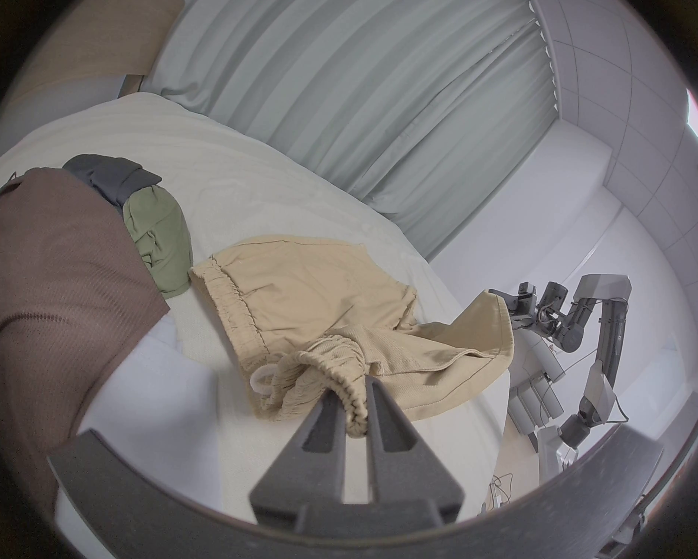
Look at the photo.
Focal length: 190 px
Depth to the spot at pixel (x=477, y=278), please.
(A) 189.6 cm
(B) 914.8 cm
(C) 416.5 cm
(A)
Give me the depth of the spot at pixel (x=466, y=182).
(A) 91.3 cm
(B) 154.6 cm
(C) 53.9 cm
(B)
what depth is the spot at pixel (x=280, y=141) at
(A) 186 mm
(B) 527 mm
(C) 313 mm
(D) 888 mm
(D)
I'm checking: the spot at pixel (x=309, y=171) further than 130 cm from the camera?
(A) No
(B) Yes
(A)
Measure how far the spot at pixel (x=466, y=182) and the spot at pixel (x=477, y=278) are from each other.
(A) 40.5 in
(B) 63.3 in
(A)
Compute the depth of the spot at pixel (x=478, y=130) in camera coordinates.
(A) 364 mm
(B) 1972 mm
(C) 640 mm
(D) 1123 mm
(D)
